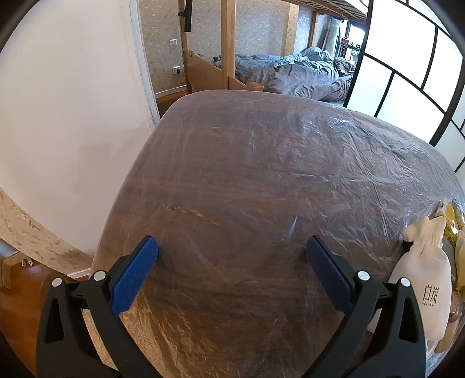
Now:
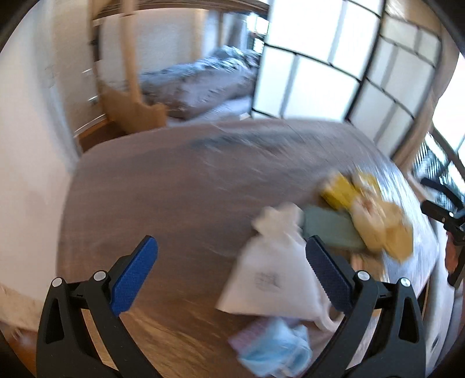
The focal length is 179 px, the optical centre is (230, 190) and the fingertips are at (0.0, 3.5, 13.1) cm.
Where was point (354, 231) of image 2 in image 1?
[454, 262]
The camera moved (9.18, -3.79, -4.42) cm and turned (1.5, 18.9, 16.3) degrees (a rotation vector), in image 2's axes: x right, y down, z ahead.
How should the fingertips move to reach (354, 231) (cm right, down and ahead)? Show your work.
Same point in image 1: (454, 262)
Lens distortion: too large to triangulate
Depth ≈ 18.6 cm
Right of the camera ≈ 16.0 cm
Down from the camera ≈ 5.3 cm
From the fingertips = (right, down, depth) − fingertips = (16.0, 5.3, 18.6) − (0.0, 3.5, 13.1) = (16.0, 1.8, 5.5) cm
Is that point where the fingertips would close? no
